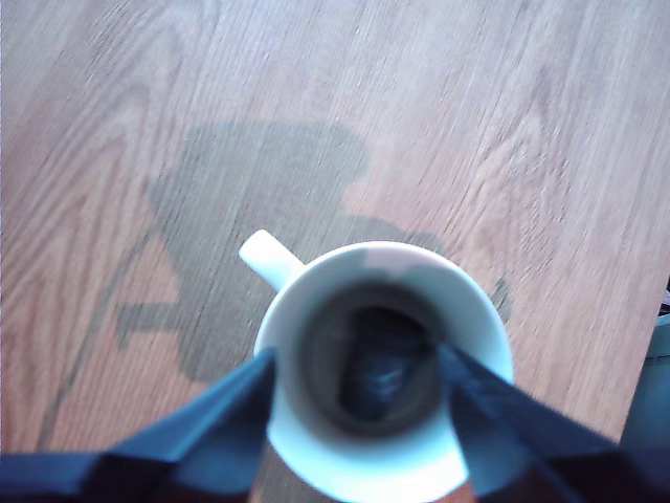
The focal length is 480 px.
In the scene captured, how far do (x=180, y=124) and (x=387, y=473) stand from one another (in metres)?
0.195

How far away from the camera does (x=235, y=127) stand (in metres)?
0.249

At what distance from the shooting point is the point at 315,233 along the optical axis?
238mm

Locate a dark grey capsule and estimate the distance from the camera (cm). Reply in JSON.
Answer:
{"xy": [375, 369], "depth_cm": 19.9}

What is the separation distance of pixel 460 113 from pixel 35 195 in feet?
0.730

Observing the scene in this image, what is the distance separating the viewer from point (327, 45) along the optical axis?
0.256m

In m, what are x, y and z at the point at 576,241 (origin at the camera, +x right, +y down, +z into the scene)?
(0.118, -0.005, 0.232)

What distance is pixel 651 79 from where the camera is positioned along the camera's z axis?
0.808 feet

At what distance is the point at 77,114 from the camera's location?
25.3cm

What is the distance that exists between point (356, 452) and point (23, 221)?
200mm

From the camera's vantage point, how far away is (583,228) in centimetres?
23.3

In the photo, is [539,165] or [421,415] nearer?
[421,415]

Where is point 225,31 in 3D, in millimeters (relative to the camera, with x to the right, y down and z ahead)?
(-59, -120, 260)

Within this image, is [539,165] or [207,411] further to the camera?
[539,165]

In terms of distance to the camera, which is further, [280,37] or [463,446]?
[280,37]

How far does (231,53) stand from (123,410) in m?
0.189

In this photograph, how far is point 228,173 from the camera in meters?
0.245

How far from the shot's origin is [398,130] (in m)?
0.246
